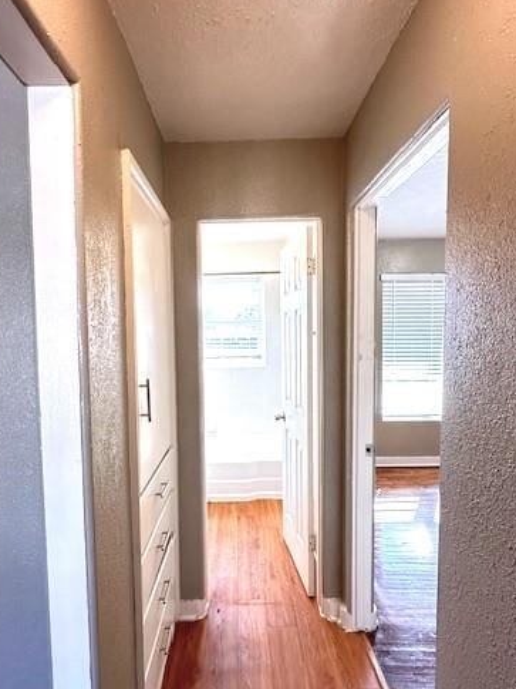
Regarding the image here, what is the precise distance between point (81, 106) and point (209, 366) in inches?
131

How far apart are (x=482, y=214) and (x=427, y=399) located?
419cm

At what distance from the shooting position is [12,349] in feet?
4.06

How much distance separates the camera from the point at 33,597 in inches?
50.9

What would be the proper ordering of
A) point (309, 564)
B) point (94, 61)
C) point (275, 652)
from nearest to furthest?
point (94, 61) → point (275, 652) → point (309, 564)

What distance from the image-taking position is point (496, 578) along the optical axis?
92 cm

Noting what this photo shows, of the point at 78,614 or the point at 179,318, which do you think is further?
the point at 179,318

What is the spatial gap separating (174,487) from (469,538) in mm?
1470

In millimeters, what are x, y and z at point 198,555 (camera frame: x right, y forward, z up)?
(-307, 2322, -1074)

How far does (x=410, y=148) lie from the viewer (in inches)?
55.3

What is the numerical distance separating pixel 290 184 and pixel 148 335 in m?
1.03

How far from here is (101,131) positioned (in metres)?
1.18

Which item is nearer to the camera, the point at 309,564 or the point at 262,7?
the point at 262,7

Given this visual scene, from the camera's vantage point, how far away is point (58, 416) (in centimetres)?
99

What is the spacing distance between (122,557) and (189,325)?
1.19m

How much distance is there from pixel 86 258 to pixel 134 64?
90 cm

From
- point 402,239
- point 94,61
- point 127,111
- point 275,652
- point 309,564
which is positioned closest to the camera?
point 94,61

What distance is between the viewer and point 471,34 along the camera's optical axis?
1006 mm

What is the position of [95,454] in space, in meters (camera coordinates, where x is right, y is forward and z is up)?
(-0.39, 1.08, -0.26)

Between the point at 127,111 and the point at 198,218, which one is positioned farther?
the point at 198,218

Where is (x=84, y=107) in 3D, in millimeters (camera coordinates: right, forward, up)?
(-402, 1049, 547)

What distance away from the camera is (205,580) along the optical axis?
2335mm

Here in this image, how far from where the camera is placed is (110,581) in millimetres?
1169
